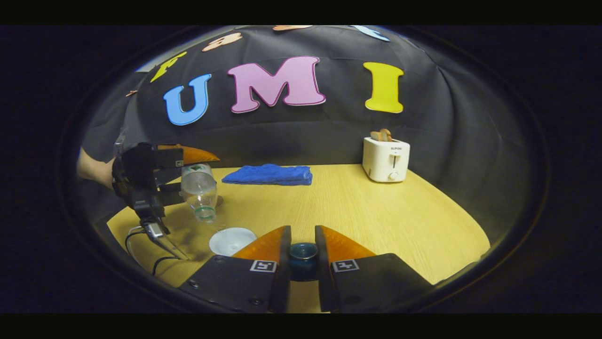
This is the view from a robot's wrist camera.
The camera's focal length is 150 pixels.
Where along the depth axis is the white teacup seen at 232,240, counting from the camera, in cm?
approx. 23.4 cm
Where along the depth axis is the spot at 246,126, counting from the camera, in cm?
approx. 58.7 cm
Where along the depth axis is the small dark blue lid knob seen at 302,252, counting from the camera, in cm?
approx. 10.1 cm
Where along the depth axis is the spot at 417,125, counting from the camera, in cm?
approx. 51.0 cm
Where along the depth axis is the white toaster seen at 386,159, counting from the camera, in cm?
approx. 42.1 cm
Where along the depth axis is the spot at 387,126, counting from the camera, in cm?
approx. 54.5 cm
